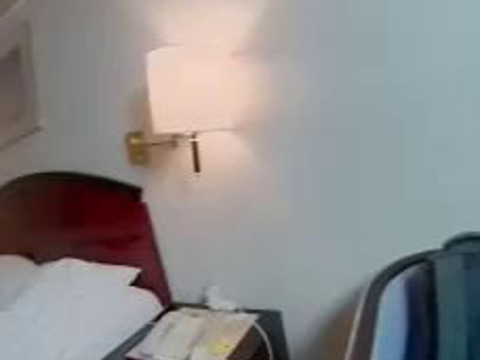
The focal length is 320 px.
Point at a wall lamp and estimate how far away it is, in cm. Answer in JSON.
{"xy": [190, 87], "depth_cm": 83.7}
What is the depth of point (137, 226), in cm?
132.3
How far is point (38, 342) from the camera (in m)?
0.859
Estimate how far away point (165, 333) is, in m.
0.996
